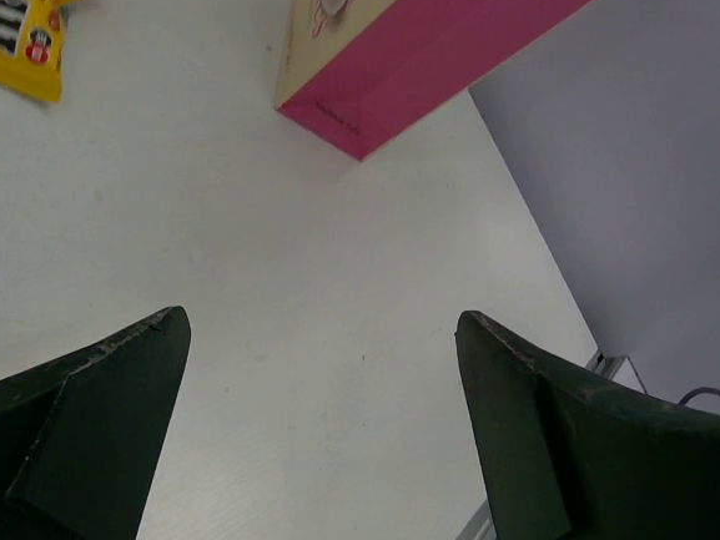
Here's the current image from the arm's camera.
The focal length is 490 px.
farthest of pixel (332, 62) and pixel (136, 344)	pixel (332, 62)
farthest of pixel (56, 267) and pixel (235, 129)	pixel (235, 129)
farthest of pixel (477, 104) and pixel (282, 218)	pixel (477, 104)
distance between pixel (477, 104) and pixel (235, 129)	52.7 cm
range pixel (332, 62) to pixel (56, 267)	26.5 cm
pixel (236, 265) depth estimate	36.3 cm
